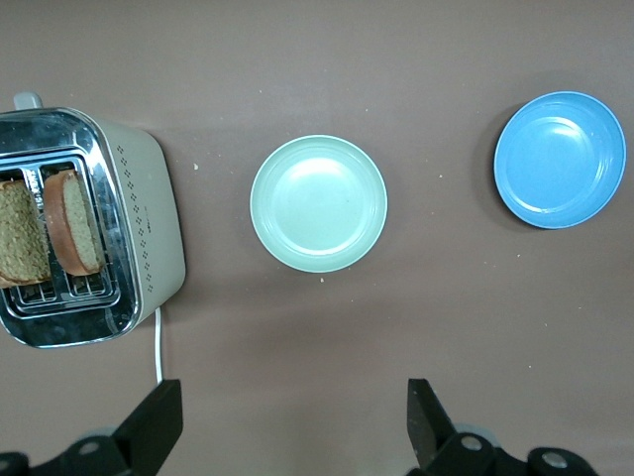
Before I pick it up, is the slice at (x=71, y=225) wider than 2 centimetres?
Yes
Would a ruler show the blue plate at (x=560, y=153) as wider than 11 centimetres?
Yes
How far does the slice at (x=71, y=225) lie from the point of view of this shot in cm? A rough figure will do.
36 centimetres
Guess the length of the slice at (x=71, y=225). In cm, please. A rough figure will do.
10 centimetres
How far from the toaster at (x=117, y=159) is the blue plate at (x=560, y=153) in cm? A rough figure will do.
60 centimetres
